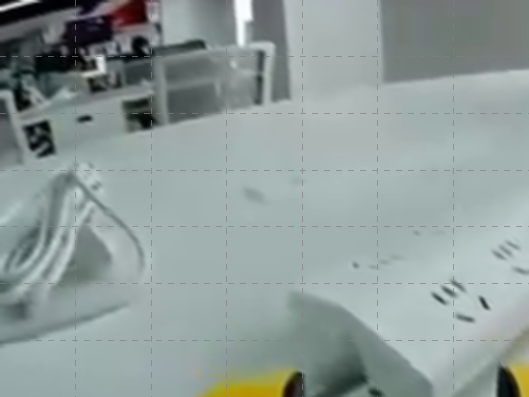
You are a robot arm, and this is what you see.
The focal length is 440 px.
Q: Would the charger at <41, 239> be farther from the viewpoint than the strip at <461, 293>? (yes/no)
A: Yes
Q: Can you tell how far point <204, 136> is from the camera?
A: 0.70 metres
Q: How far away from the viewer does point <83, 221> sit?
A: 0.29 metres
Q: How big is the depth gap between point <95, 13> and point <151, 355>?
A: 4.52 metres
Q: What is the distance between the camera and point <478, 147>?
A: 0.45 metres
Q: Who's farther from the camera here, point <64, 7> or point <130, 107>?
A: Point <64, 7>
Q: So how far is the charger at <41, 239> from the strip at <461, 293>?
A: 0.27 metres
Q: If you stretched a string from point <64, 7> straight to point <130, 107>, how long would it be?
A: 3.67 metres
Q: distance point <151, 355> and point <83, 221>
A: 0.12 metres
